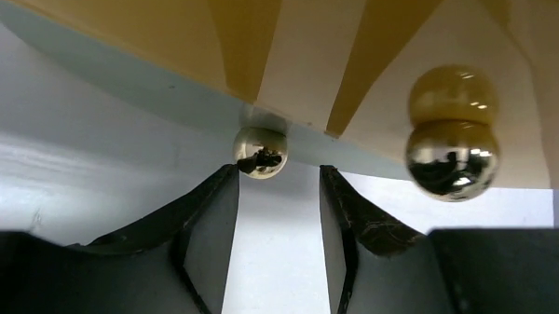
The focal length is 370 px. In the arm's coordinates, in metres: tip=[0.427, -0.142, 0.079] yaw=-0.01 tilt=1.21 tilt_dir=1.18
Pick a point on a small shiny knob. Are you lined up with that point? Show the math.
Small shiny knob: pixel (261, 151)
Spot straight below the gripper: (274, 172)
Gap right in the image ≈ -0.005 m
Gap up in the image ≈ 0.008 m
Image right, in the arm's axes = (cos(yaw), sin(yaw)) = (cos(-0.01), sin(-0.01)) = (1.000, -0.010)
Image up, in the arm's axes = (-sin(yaw), cos(yaw)) = (0.010, 1.000)
Move = gap right * image right + gap up * image up = -0.005 * (1.000, -0.010) + 0.008 * (0.010, 1.000) = (-0.005, 0.008) m
Goal = tip + move = (0.427, -0.142) + (-0.005, 0.008) = (0.422, -0.134) m
Distance to move = sqrt((-0.005)^2 + 0.008^2) = 0.009 m
Lined up (within 0.02 m)? 0.009 < 0.02, so yes
